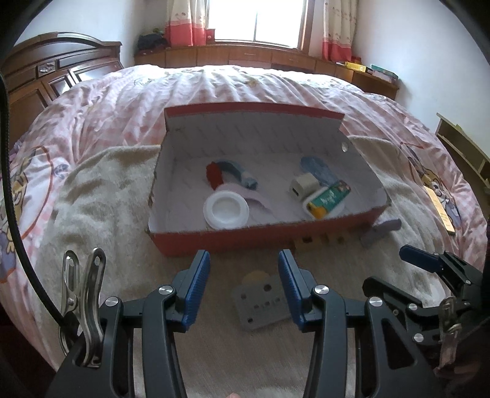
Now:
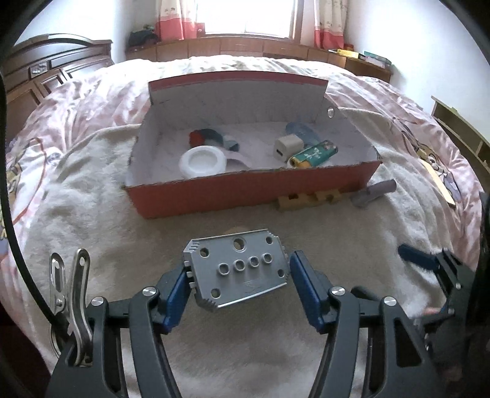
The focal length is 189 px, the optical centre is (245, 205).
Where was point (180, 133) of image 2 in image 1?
[195, 161]
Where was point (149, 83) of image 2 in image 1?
[165, 108]
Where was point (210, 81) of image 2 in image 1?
[228, 112]
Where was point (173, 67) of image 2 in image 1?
[184, 80]
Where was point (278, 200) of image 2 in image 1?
[294, 243]
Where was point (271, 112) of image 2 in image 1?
[286, 144]
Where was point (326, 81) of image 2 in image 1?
[342, 114]
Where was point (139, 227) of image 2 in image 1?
[160, 264]
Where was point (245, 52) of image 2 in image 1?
[253, 62]
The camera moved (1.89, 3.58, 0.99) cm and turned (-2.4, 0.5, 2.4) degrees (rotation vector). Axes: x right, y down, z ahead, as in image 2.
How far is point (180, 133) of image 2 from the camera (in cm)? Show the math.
Match in image 1: (195, 161)
Lens distortion: too large to triangulate
Depth by eye ≈ 26.4 cm
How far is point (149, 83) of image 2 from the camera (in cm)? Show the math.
Match in image 1: (165, 108)
Lens distortion: too large to triangulate
Depth by eye ≈ 19.2 cm
